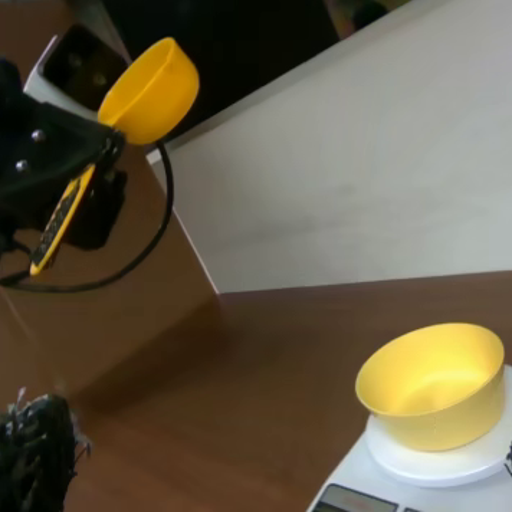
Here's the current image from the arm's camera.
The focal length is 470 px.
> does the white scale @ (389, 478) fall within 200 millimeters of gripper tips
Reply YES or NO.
NO
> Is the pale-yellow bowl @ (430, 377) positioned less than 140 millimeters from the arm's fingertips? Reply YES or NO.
NO
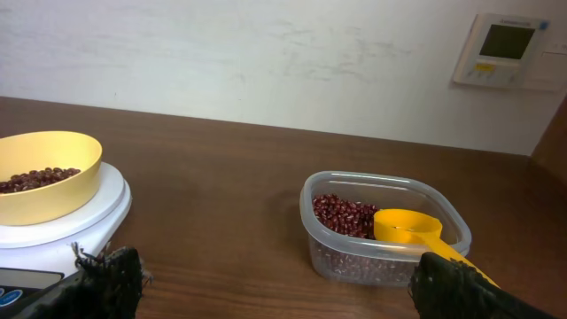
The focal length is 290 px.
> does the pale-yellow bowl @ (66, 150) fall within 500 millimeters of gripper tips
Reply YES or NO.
YES
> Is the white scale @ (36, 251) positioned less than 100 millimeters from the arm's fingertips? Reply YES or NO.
NO
